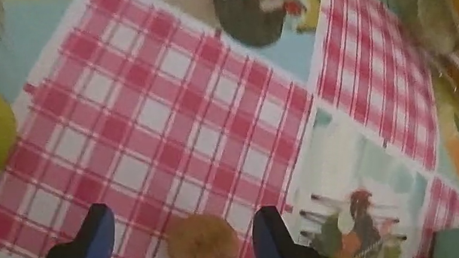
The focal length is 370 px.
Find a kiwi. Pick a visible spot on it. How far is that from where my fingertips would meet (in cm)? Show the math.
Where the fingertips would meet: pixel (179, 211), depth: about 13.1 cm
Kiwi: pixel (203, 245), depth: about 12.2 cm
Ahead = object depth - fingertip depth = 12.2 - 13.1 = -0.9 cm
Right of the fingertips: about 0.8 cm
Down from the fingertips: about 1.0 cm
Straight-line distance = sqrt(ahead^2 + right^2 + down^2) = sqrt((-0.9)^2 + 0.8^2 + 1.0^2) = 1.6 cm
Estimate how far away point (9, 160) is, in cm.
12.2
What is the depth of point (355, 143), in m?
0.184
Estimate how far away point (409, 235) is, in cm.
18.9
